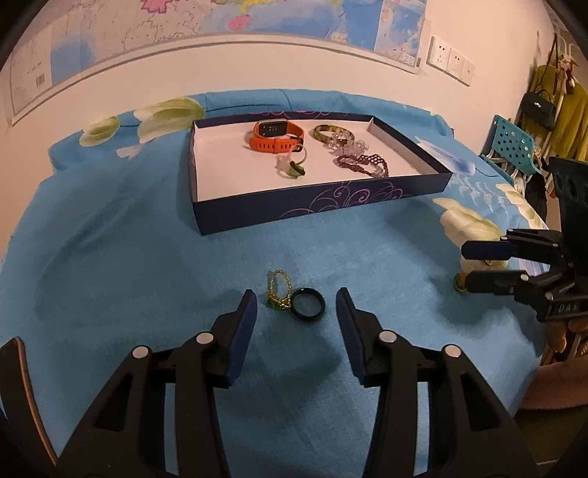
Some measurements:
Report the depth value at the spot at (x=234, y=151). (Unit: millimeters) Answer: 248 millimeters.
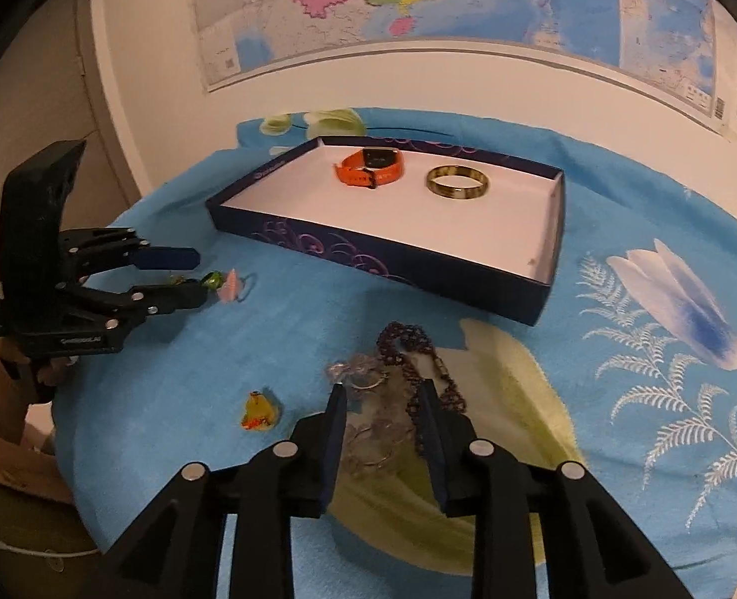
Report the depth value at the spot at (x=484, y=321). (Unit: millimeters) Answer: 161 millimeters.
